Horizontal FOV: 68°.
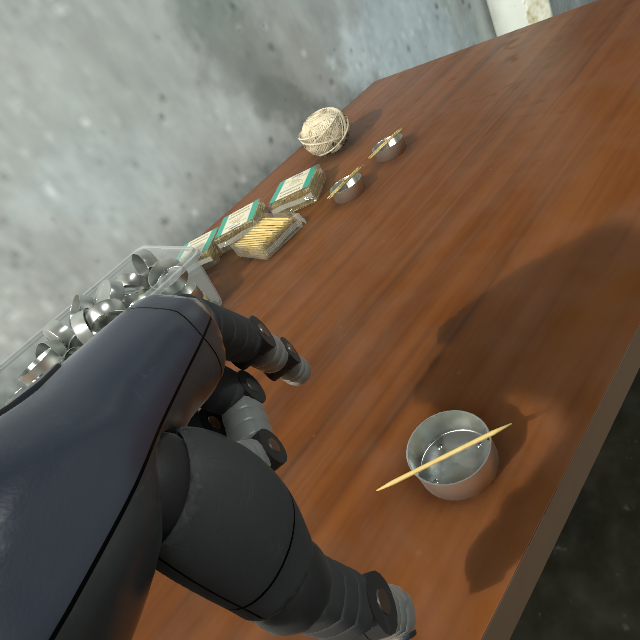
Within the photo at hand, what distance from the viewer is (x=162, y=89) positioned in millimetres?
673

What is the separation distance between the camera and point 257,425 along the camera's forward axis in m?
0.169

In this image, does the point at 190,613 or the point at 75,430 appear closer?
the point at 75,430

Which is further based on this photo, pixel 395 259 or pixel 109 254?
pixel 109 254

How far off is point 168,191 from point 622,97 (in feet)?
1.855

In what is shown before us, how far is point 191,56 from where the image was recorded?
69.2 centimetres

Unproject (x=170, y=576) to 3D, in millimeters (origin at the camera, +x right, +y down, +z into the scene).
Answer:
(-30, 52, 95)

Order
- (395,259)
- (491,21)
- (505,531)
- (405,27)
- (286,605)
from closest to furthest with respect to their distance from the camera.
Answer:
(286,605) → (505,531) → (395,259) → (405,27) → (491,21)

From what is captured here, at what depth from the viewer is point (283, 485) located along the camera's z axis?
10.9 cm

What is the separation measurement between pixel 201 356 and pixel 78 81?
644mm

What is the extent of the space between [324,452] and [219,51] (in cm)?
68.2

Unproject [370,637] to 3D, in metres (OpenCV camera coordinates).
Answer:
(0.014, 0.088, 0.130)

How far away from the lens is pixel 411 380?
26.9 cm

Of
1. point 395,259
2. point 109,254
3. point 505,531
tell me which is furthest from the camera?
point 109,254

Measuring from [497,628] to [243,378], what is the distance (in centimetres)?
12.9

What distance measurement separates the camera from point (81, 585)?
0.066 meters

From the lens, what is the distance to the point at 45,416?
81 millimetres

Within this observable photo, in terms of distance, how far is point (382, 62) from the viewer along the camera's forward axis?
3.042 ft

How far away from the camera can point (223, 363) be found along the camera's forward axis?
0.424ft

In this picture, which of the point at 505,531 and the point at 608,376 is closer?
the point at 505,531

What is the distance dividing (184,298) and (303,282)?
0.963ft

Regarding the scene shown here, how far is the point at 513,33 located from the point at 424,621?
74.8 centimetres

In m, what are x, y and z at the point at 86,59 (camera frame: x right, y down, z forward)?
(-0.302, -0.337, 0.609)
